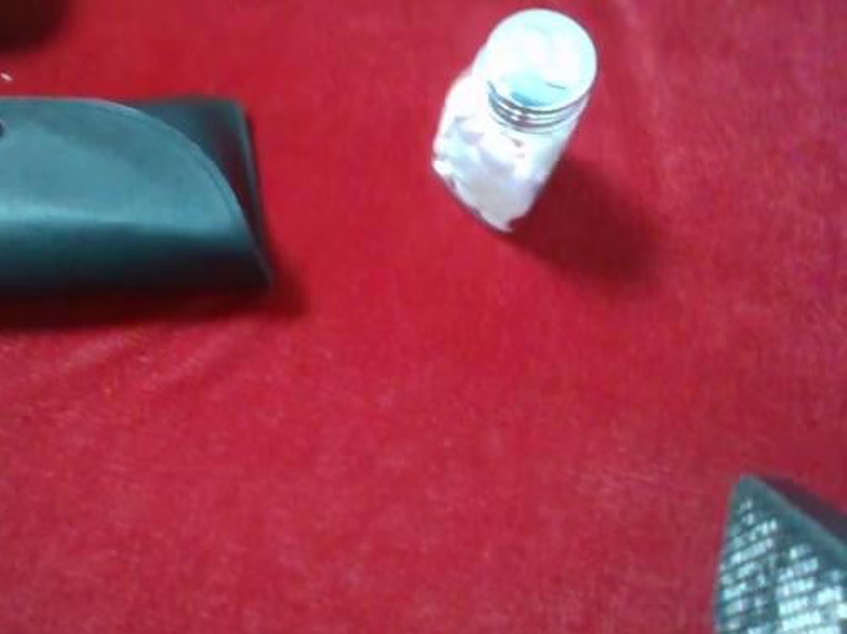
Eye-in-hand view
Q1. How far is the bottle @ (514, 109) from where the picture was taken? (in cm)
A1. Approximately 28.8 centimetres.

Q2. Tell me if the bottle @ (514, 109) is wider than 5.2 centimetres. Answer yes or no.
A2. no

